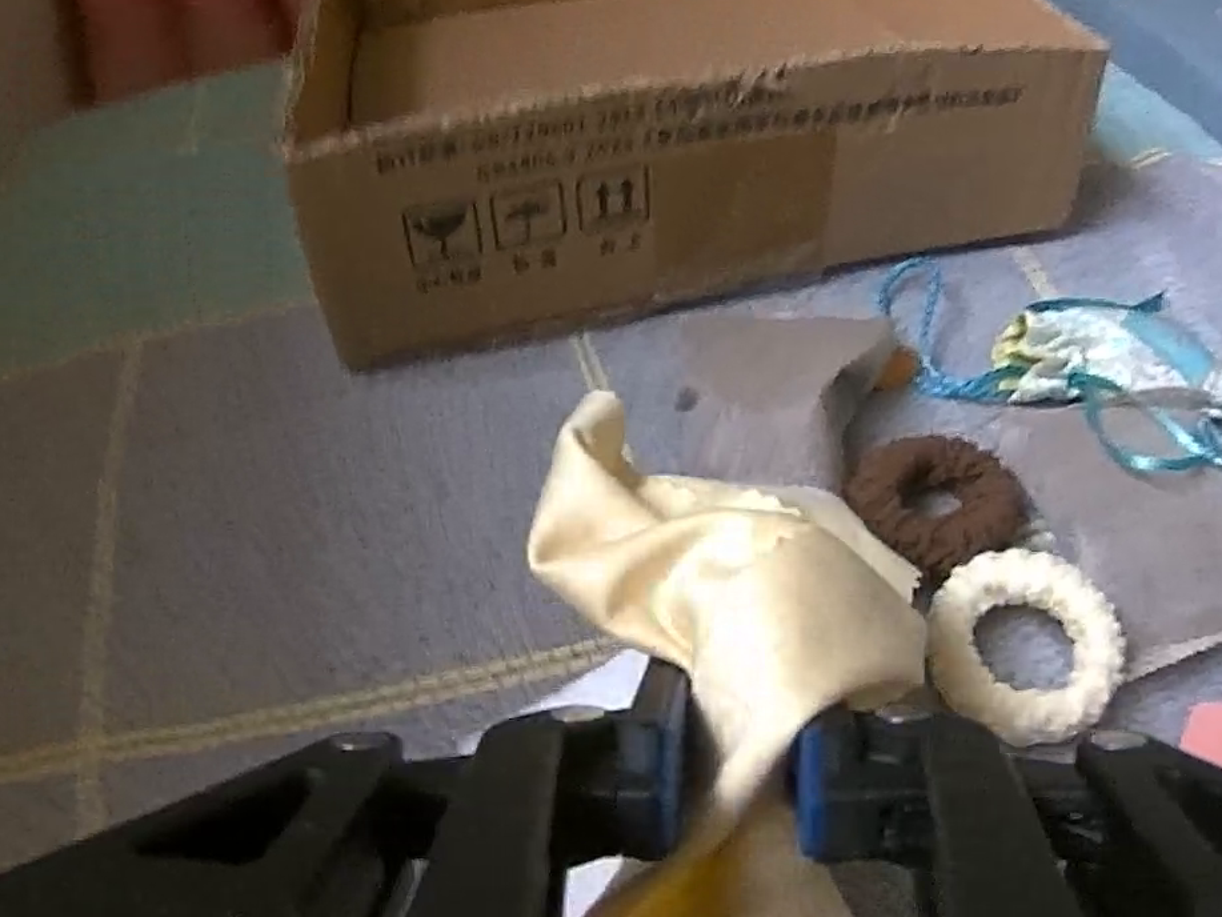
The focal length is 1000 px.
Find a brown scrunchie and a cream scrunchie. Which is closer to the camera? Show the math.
Brown scrunchie: at (898, 472), depth ≈ 24.1 cm
Cream scrunchie: at (1017, 575), depth ≈ 21.8 cm
Depths: 21.8 < 24.1
Closer to the camera: cream scrunchie
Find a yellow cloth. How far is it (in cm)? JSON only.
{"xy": [780, 605], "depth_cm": 13.8}
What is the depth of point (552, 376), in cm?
28.8
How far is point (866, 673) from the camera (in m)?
0.134
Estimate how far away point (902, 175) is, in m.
0.301
